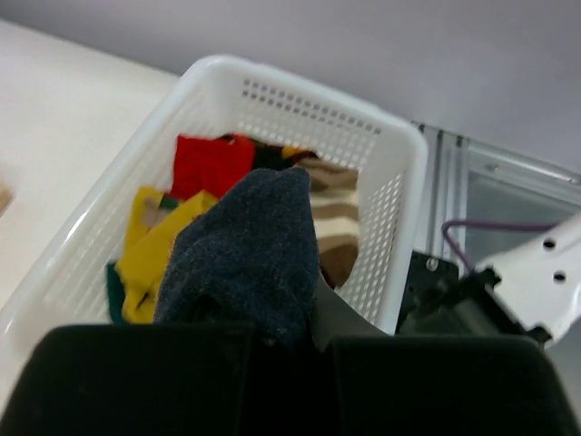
[request] Estimate the distance from the camera to the surface at x=121, y=33. Use millimeters. Tell me briefly.
[reply] Approximately 527 mm.
[request] How do the surface at x=111, y=271 and the surface at x=545, y=215 compare, which is closer to the camera? Tell me briefly.
[reply] Going with the surface at x=111, y=271.
[request] From the surface at x=491, y=274, how far is the surface at x=121, y=33? Use millimeters. Tell me briefly.
[reply] Just about 582 mm.
[request] What's the depth of the surface at x=168, y=299 in this frame? Use millimeters. Tell me briefly.
[reply] I'd estimate 87 mm.
[request] What's the depth of the surface at x=384, y=107 in this frame? Use millimeters. Tell me briefly.
[reply] Its depth is about 518 mm.
